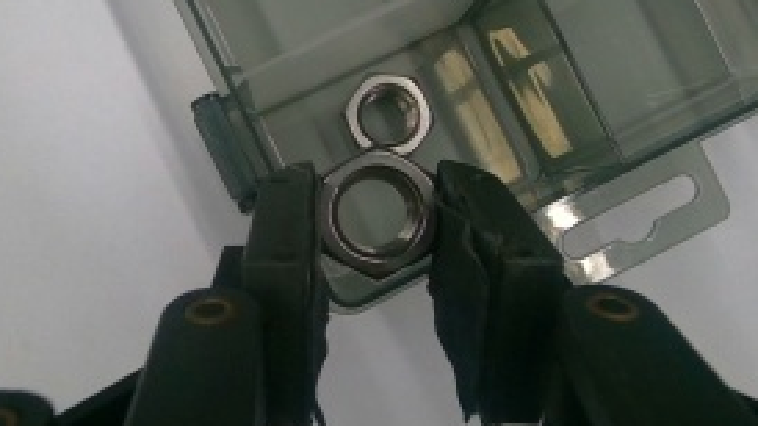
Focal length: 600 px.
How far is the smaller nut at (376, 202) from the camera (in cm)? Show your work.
True span ≈ 2.0 cm
Opposite edges: (376, 150), (376, 278)
Span in the image = 278 - 150 = 128 px
Depth = focal length * true span / span in the image = 600 * 2.0 / 128 = 9.4 cm
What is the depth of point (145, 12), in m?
0.156
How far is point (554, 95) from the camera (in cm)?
12.7
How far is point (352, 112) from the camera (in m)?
0.135
